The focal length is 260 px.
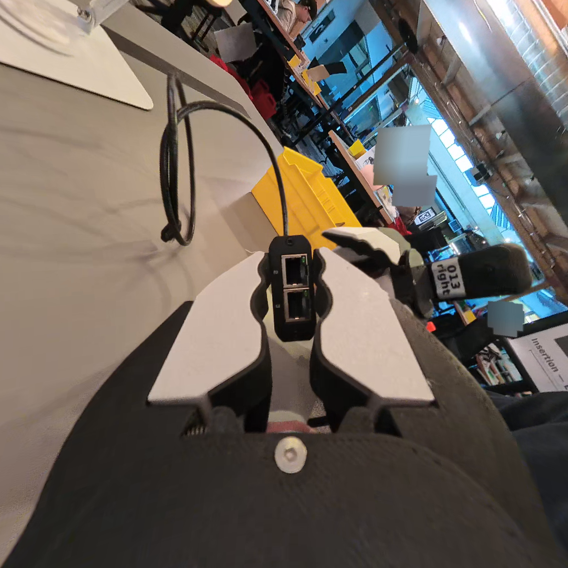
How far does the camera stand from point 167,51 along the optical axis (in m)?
0.52

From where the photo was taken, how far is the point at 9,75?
0.764 feet

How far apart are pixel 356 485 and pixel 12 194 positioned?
0.27 meters

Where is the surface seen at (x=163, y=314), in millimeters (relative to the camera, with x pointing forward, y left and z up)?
(233, 106, -26)

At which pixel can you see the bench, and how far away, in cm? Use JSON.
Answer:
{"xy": [65, 198], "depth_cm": 21.7}

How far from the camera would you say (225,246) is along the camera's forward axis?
348 millimetres

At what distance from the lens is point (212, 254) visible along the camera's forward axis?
0.32 meters

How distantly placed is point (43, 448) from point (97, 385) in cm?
3.7

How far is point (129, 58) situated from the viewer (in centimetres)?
39.6

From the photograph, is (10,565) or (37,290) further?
(37,290)

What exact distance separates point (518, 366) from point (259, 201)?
0.68 meters

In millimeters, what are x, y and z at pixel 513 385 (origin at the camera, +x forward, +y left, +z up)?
(588, -525, -228)

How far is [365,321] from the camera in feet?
0.27

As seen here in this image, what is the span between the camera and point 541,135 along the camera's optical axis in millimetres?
3039

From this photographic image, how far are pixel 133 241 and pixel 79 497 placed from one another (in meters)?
0.23

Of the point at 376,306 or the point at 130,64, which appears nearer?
the point at 376,306

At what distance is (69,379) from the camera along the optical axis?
16.6cm

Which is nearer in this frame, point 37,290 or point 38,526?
point 38,526
